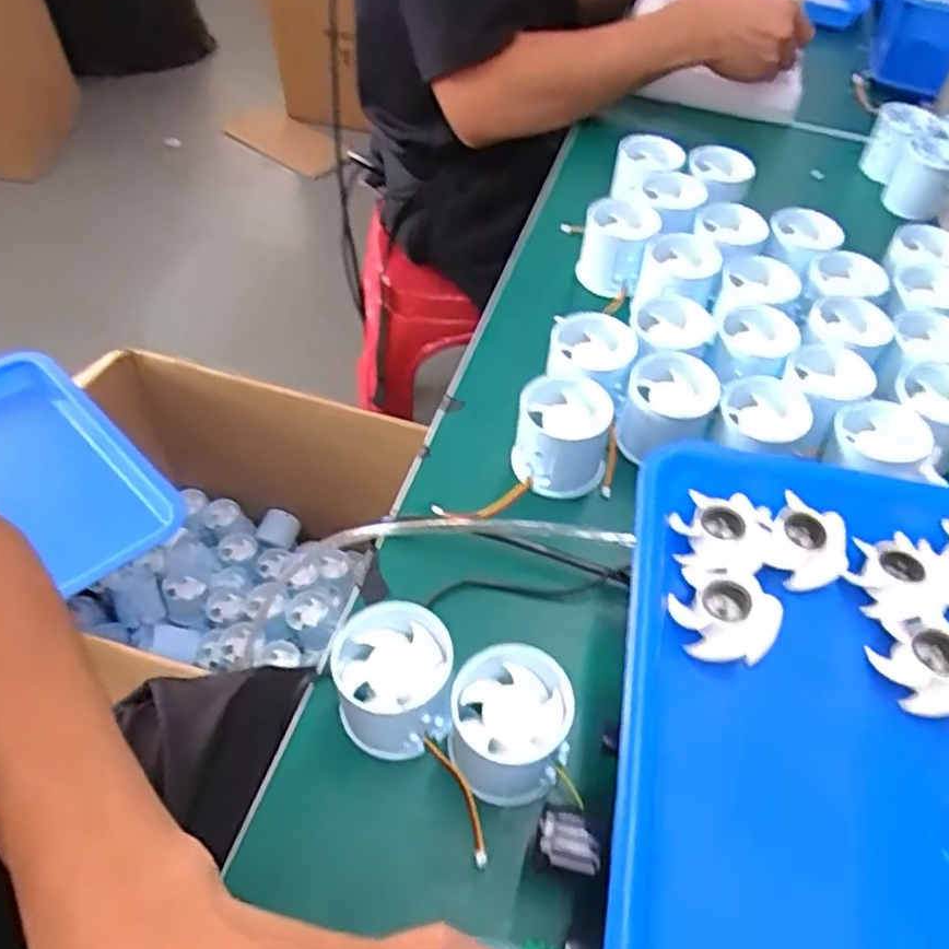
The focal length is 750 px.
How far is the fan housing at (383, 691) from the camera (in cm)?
34.4
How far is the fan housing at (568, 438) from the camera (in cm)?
44.0
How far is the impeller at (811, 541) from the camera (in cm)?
34.5
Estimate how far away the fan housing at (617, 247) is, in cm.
56.2
